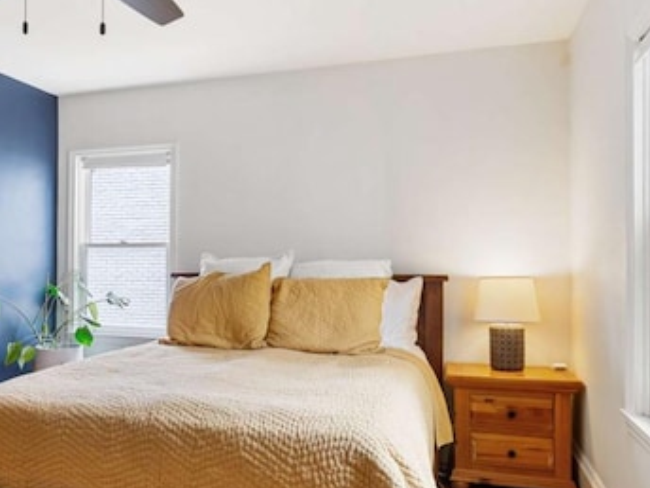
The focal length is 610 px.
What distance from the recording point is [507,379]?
321 cm

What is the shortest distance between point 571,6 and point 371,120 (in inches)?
46.9

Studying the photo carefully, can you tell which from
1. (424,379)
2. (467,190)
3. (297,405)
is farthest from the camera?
(467,190)

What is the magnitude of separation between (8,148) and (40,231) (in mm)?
654

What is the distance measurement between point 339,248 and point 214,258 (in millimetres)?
832

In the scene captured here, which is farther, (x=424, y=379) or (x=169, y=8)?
(x=424, y=379)

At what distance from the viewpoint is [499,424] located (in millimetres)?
3237

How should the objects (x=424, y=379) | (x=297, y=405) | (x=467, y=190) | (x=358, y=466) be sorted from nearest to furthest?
1. (x=358, y=466)
2. (x=297, y=405)
3. (x=424, y=379)
4. (x=467, y=190)

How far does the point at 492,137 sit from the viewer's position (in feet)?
12.4

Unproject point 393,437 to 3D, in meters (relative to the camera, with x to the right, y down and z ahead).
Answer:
(0.19, 0.54, 1.74)

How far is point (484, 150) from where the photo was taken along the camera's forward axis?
12.4 ft

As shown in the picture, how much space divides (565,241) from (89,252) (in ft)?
10.5

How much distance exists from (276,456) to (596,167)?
2161mm

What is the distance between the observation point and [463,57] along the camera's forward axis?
12.5ft

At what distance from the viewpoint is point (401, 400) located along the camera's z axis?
2.20m

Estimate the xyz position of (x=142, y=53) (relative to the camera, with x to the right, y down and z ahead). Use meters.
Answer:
(-1.11, -1.15, 3.61)

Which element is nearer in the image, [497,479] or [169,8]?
[169,8]

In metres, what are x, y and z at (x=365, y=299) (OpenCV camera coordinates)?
(0.19, 0.28, 3.14)

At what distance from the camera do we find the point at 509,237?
3.72 meters

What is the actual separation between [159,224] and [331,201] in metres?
1.27

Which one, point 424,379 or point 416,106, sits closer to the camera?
point 424,379

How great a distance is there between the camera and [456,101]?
3.83 m

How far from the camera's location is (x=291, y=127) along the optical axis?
4035mm
